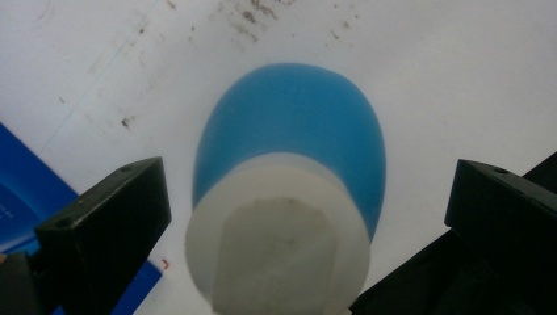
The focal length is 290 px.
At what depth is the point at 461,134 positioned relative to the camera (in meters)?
0.221

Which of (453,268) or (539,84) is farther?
(453,268)

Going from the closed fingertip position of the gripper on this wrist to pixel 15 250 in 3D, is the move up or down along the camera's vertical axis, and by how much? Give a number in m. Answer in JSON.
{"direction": "down", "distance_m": 0.057}

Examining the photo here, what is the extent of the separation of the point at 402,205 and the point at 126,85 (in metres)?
0.250

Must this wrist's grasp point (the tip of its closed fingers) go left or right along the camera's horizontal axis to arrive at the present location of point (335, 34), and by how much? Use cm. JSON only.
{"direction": "right", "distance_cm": 3.3}

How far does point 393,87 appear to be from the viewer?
0.217m

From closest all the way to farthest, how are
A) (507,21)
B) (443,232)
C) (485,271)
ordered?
(507,21)
(443,232)
(485,271)

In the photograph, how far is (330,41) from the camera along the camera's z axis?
21.2cm

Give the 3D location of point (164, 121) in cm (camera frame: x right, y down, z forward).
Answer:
(-9.4, -3.0, 23.8)

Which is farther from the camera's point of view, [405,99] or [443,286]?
[443,286]

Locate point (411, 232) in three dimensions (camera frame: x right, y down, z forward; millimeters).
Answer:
(116, 66, 244)

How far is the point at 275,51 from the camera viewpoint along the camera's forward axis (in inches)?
8.53

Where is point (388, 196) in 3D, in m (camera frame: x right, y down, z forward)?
(0.093, 0.033, 0.238)

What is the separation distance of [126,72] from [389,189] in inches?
9.31

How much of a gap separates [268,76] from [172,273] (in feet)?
0.676

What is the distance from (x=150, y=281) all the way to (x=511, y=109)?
334 millimetres

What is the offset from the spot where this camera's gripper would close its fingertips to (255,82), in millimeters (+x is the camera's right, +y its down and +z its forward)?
(-27, -65, 107)

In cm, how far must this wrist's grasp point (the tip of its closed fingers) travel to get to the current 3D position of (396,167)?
14.7

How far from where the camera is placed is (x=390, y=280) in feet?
1.274

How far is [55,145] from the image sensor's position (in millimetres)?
251

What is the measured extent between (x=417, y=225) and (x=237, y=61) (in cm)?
20.2

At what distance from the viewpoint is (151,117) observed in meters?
0.238

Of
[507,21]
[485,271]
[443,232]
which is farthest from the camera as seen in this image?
[485,271]

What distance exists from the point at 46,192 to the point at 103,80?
0.106 metres

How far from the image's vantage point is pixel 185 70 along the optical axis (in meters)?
0.226

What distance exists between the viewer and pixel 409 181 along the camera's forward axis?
233mm
